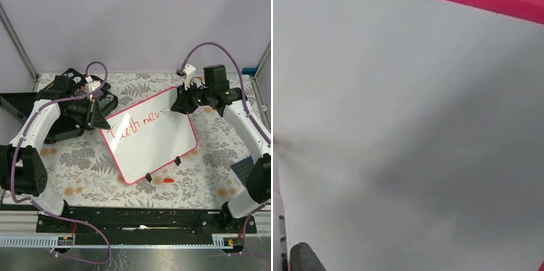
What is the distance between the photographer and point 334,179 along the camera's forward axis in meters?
0.193

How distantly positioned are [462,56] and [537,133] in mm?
31

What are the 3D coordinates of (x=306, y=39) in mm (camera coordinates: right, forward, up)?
(-31, 167, 29)

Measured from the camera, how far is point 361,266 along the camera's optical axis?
21.4 cm

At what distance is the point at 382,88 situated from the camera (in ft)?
0.558

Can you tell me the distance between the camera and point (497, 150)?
172 mm

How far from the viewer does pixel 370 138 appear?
0.181 metres

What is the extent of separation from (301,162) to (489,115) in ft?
0.217

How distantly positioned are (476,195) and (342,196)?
1.83 inches

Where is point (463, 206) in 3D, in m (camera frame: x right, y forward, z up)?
(0.017, 0.185, -0.023)

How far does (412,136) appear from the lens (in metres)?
0.176

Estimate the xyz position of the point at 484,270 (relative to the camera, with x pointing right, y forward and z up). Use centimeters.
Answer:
(2.5, 19.8, -4.7)

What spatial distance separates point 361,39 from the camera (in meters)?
0.163

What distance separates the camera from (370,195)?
0.193 m

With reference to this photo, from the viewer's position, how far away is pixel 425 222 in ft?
0.634

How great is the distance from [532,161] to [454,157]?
0.85 inches
